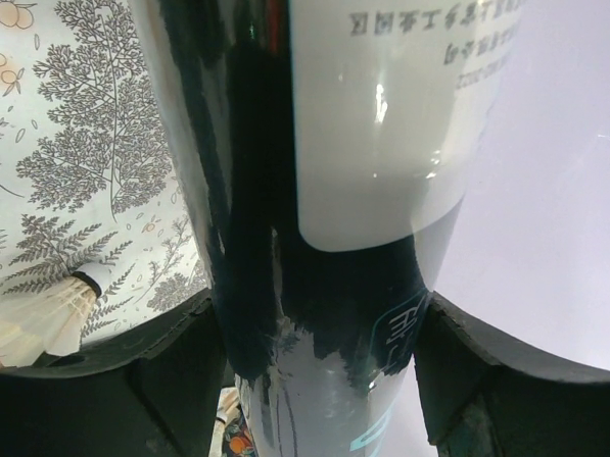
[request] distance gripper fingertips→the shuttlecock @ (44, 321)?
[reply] ~22.8 cm.
